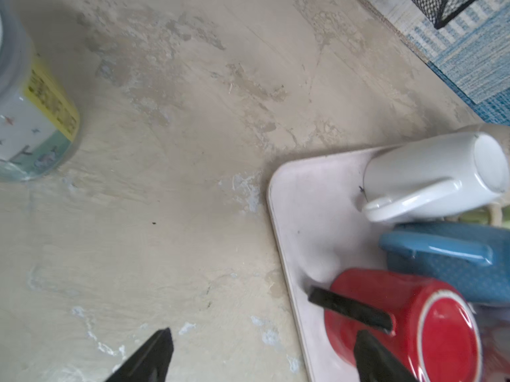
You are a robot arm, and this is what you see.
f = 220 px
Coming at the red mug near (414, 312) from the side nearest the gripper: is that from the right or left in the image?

left

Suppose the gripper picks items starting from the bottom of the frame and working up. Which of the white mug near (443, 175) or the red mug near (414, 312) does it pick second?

the white mug

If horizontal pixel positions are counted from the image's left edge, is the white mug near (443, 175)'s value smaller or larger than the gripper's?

larger

